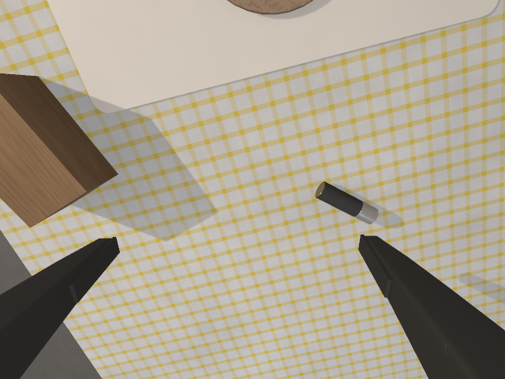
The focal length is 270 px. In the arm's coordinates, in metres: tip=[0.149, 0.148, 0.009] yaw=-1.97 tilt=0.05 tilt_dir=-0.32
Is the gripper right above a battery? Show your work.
Battery: pixel (346, 203)
Spot straight below the gripper: (252, 171)
Offset right in the image ≈ 0.073 m
Offset up in the image ≈ -0.021 m
Image right, in the arm's axes = (cos(yaw), sin(yaw)) = (cos(-1.97), sin(-1.97)) = (-0.389, -0.921)
Image up, in the arm's axes = (-sin(yaw), cos(yaw)) = (0.921, -0.389)
Move = offset right · image right + offset up · image up = 0.073 · (-0.389, -0.921) + (-0.021) · (0.921, -0.389) = (-0.048, -0.059) m
New position = tip + move = (0.149, 0.148) + (-0.048, -0.059) = (0.101, 0.089) m
Length of the move = √((-0.048)² + (-0.059)²) = 0.076 m
Lined up (within 0.02 m)? 0.076 ≥ 0.02, so no
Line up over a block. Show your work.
Block: pixel (21, 144)
Spot straight below the gripper: (252, 171)
Offset right in the image ≈ -0.134 m
Offset up in the image ≈ 0.028 m
Image right, in the arm's axes = (cos(yaw), sin(yaw)) = (cos(-1.97), sin(-1.97)) = (-0.389, -0.921)
Image up, in the arm's axes = (-sin(yaw), cos(yaw)) = (0.921, -0.389)
Move = offset right · image right + offset up · image up = -0.134 · (-0.389, -0.921) + 0.028 · (0.921, -0.389) = (0.078, 0.113) m
New position = tip + move = (0.149, 0.148) + (0.078, 0.113) = (0.227, 0.261) m
Length of the move = √(0.078² + 0.113²) = 0.137 m
Lined up to begin with (within 0.02 m)? 0.137 ≥ 0.02, so no
